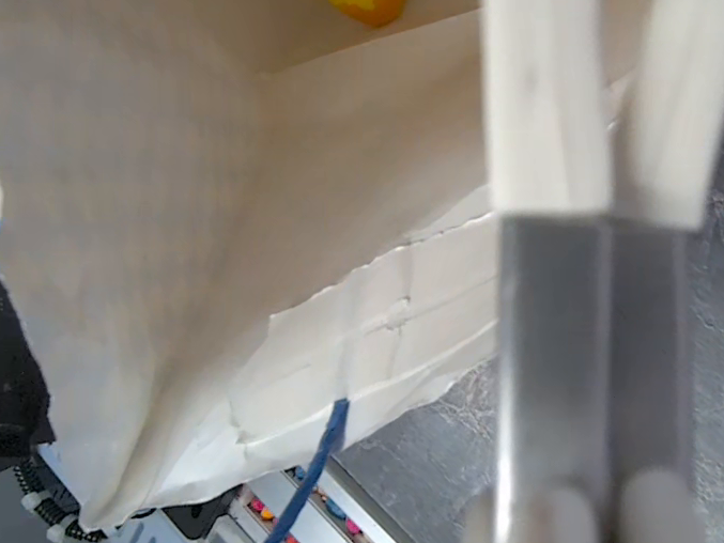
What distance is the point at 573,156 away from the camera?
0.193ft

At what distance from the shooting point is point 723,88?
60 mm

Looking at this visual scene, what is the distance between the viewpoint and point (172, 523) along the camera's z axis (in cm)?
44.6

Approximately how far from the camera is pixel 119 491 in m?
0.220

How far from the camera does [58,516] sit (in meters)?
0.498

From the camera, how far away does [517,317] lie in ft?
0.200

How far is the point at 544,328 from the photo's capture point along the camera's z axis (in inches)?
2.37

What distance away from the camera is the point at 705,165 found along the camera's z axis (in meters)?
0.061

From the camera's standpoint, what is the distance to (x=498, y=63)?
6.0cm
